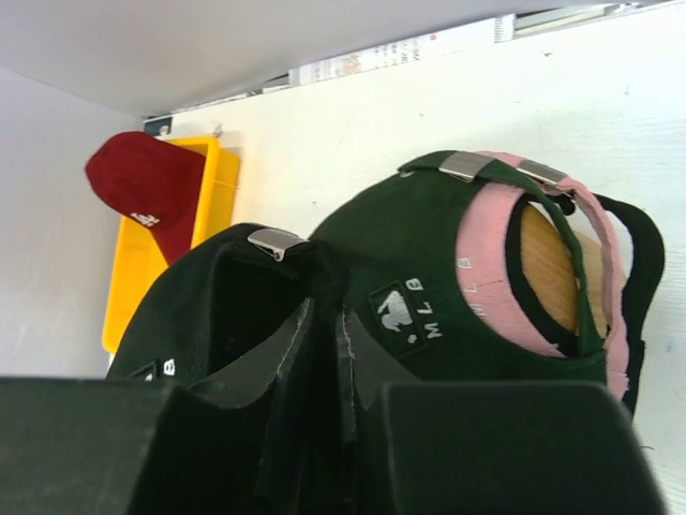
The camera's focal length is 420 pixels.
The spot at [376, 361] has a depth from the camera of 3.7 in.
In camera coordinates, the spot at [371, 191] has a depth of 8.9 in.
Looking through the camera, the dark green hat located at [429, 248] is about 7.2 in away.
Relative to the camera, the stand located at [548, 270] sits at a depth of 6.9 in.
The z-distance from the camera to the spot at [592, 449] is 1.2 in.
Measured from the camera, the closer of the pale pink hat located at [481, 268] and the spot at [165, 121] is the pale pink hat located at [481, 268].
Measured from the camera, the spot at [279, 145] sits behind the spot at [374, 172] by 4.2 in.
